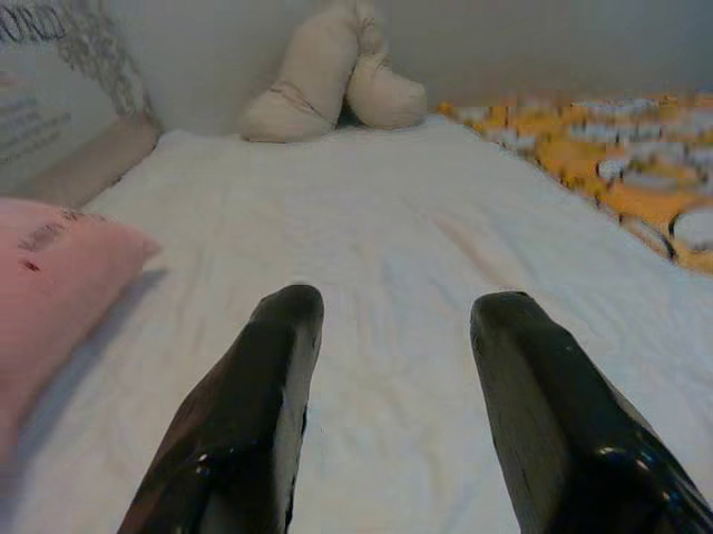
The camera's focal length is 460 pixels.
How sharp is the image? The image is soft and somewhat blurry, with little fine detail.
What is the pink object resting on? The pink object is resting on the white sheet.
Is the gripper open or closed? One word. Open
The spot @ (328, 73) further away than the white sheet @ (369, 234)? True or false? True.
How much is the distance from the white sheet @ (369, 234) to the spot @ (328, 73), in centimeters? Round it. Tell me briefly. Straight line: 65 centimetres.
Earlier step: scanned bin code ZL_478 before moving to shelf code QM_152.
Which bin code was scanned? Bin code ZL_478
